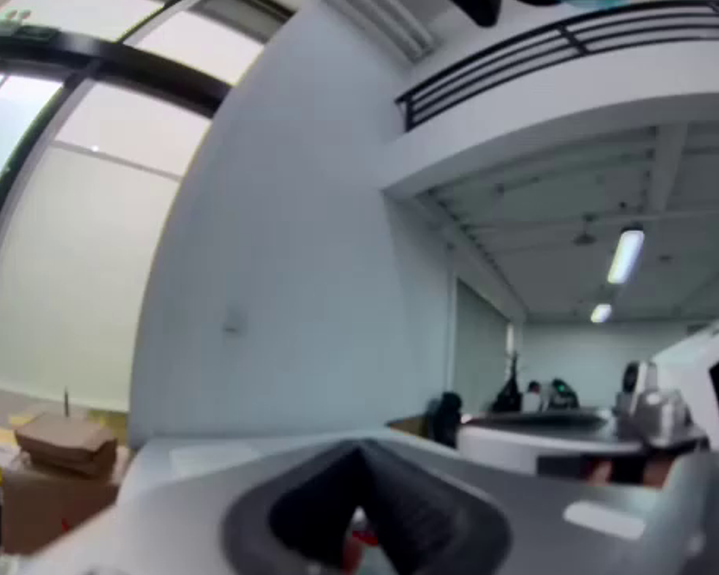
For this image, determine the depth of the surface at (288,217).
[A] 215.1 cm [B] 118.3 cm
[B]
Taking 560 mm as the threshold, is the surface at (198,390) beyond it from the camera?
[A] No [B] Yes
[B]
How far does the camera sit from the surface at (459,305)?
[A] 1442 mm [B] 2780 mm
[B]
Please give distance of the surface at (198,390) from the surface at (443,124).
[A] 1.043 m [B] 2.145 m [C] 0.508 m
[B]
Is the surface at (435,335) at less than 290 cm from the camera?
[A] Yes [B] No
[A]
